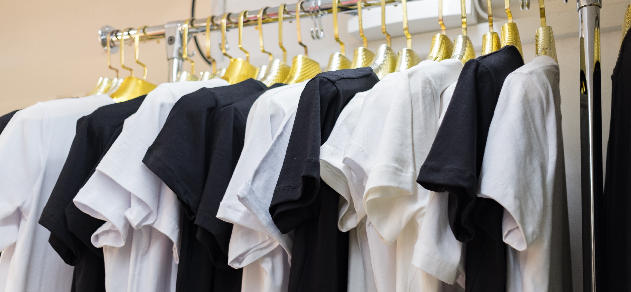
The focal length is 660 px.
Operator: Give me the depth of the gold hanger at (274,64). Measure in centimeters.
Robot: About 109.0cm.
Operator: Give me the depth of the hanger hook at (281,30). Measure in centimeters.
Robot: About 112.8cm.
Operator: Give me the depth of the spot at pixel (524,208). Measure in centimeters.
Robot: About 68.6cm.
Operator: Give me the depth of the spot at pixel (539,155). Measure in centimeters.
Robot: About 71.4cm.
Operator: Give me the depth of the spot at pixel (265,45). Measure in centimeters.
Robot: About 143.8cm.
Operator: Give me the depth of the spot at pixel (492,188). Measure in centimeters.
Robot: About 68.4cm.
